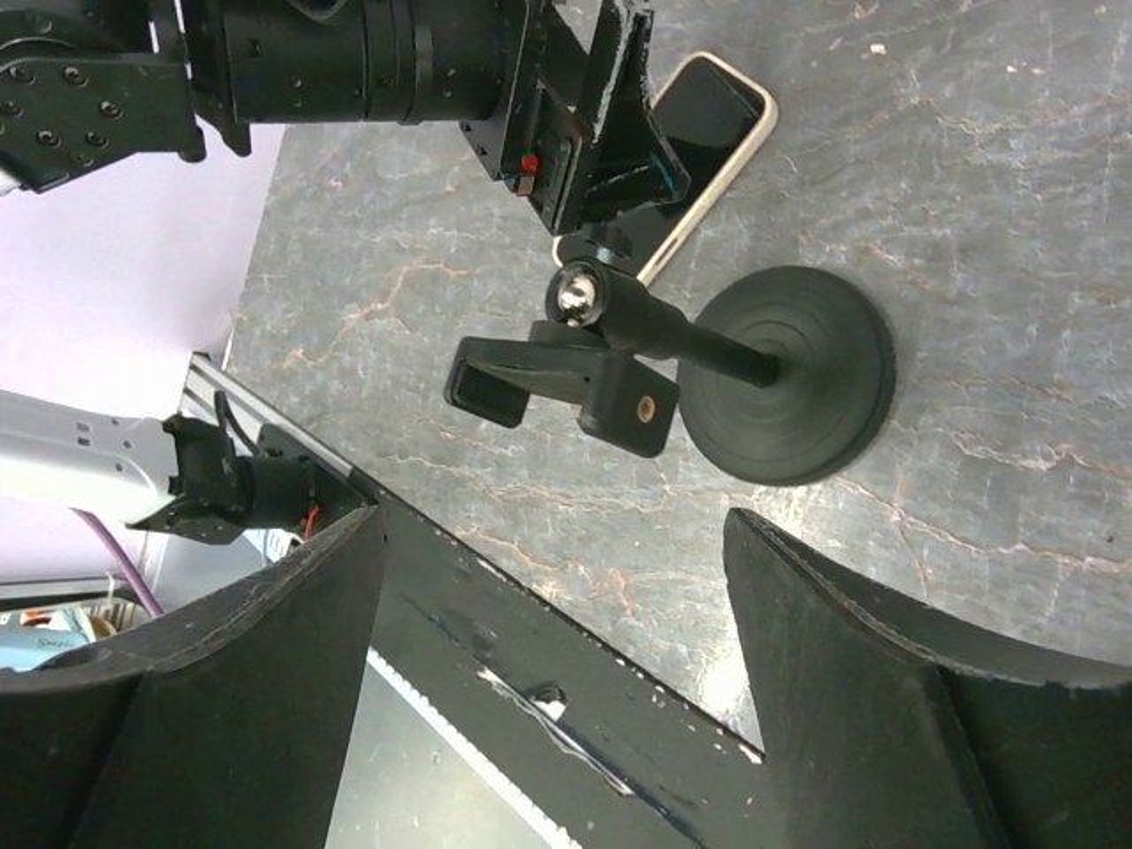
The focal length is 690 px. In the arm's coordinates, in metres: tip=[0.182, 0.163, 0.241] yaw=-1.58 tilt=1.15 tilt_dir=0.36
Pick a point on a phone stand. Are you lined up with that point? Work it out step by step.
Phone stand: pixel (787, 361)
Going straight down, the gripper lands at: (867, 525)
Error right in the image ≈ -0.027 m
Error up in the image ≈ 0.080 m
Image right, in the arm's axes = (cos(yaw), sin(yaw)) = (cos(-1.58), sin(-1.58)) = (-0.009, -1.000)
Image up, in the arm's axes = (-sin(yaw), cos(yaw)) = (1.000, -0.009)
Move = error right × image right + error up × image up = -0.027 × (-0.009, -1.000) + 0.080 × (1.000, -0.009) = (0.080, 0.026) m
Target = tip + move = (0.182, 0.163) + (0.080, 0.026) = (0.262, 0.189) m
Length of the move = √(0.080² + 0.026²) = 0.084 m
Lined up (within 0.02 m)? 0.084 ≥ 0.02, so no
